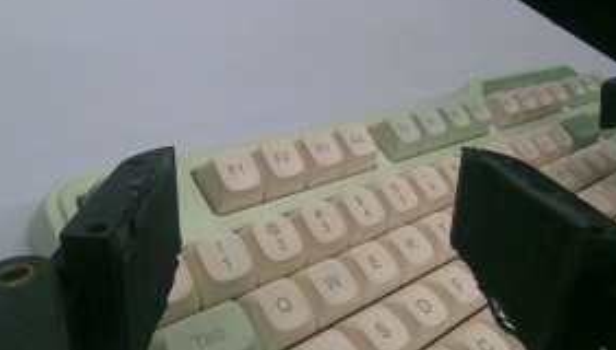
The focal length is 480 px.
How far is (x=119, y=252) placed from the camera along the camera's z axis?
0.068 meters

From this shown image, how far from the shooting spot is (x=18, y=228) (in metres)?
0.153

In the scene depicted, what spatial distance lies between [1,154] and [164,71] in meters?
0.097

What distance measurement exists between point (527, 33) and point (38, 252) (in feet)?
1.602

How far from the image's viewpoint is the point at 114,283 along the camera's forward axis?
6.8cm

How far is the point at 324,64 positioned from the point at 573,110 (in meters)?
0.155

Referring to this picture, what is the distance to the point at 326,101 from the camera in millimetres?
277

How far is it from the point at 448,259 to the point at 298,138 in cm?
6.9

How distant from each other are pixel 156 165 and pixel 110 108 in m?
0.139

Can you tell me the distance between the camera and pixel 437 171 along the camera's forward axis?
199mm

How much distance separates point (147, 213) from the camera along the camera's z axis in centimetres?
7.8

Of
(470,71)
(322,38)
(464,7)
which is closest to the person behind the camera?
(322,38)

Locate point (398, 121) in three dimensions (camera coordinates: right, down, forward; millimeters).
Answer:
(38, -23, 207)

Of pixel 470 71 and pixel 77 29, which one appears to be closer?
pixel 77 29

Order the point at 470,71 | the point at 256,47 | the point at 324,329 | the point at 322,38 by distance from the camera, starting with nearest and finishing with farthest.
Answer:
1. the point at 324,329
2. the point at 256,47
3. the point at 322,38
4. the point at 470,71

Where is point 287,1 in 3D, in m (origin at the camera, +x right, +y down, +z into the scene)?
(-0.016, -0.132, 0.360)

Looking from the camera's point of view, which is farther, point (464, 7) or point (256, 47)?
point (464, 7)

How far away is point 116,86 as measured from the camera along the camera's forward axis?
22.4cm

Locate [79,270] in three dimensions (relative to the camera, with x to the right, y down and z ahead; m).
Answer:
(-0.034, 0.014, 0.067)

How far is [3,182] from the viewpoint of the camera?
6.46 inches

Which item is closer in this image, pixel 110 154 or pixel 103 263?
pixel 103 263

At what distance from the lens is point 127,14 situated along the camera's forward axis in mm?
275

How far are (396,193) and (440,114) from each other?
67mm
